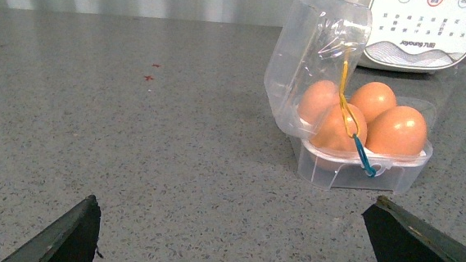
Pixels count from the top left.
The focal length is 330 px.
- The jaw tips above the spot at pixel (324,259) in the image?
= Yes.
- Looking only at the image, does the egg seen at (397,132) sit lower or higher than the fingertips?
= Higher.
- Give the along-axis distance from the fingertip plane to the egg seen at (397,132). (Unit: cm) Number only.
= 13.6
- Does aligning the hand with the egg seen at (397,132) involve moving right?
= Yes.
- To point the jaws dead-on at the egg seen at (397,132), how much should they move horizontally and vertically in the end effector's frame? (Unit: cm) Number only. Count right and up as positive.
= (13.7, -4.8)
